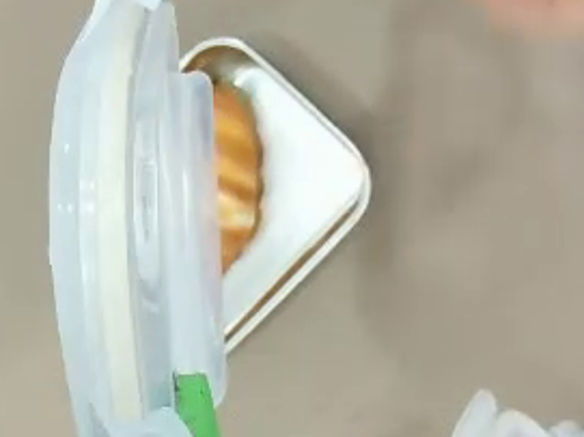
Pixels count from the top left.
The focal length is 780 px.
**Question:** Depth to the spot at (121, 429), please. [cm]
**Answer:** 11.2cm

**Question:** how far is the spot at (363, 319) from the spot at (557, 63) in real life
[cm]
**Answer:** 18.6cm

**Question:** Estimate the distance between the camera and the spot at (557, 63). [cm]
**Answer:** 41.4cm

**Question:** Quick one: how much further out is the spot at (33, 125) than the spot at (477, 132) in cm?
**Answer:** 10.5cm

